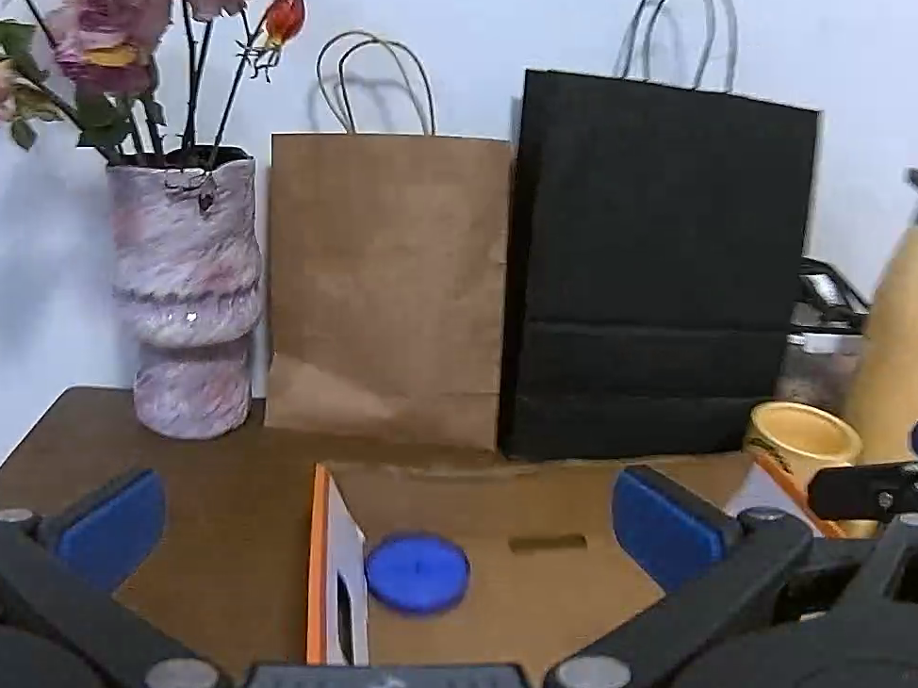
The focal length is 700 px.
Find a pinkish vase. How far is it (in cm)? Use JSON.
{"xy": [187, 285], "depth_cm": 53.3}
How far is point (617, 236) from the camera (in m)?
0.535
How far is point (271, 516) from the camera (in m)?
0.495
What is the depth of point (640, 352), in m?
0.560
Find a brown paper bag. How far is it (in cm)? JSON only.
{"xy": [385, 229], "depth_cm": 58.3}
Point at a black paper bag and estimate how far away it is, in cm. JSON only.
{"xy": [658, 212], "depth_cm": 52.8}
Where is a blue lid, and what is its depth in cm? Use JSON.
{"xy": [418, 574], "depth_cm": 42.3}
